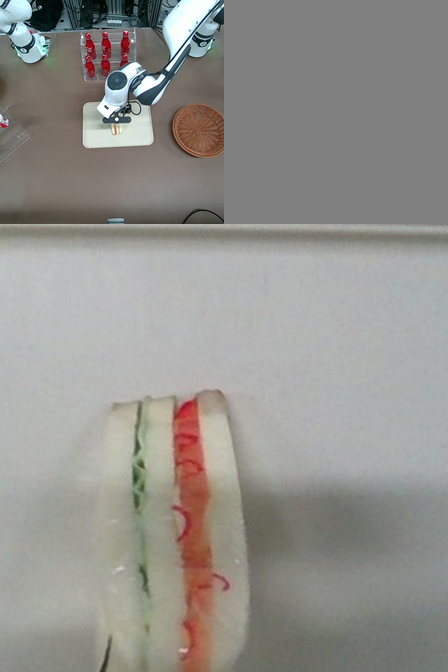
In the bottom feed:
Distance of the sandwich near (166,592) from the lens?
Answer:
Around 20.1 centimetres
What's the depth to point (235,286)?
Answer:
Around 26.5 centimetres
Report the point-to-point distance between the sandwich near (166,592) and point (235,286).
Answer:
Around 12.9 centimetres
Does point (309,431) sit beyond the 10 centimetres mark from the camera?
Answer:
Yes
